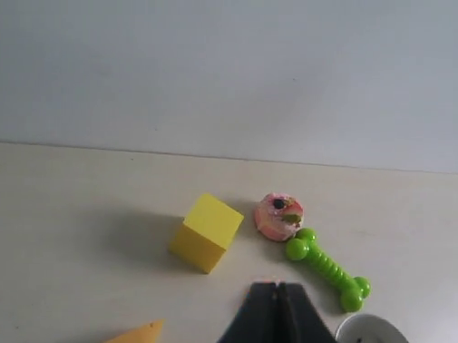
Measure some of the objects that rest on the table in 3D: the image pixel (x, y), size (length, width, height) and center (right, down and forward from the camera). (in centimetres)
- yellow cube: [209, 229]; [6.1, 5.9, 6.1]; [-3.0, 7.9, 55.3] cm
- pink donut toy: [278, 216]; [6.5, 4.6, 5.2]; [6.6, 6.8, 62.1] cm
- green bone toy: [304, 246]; [13.0, 4.9, 3.0]; [13.4, 14.0, 60.9] cm

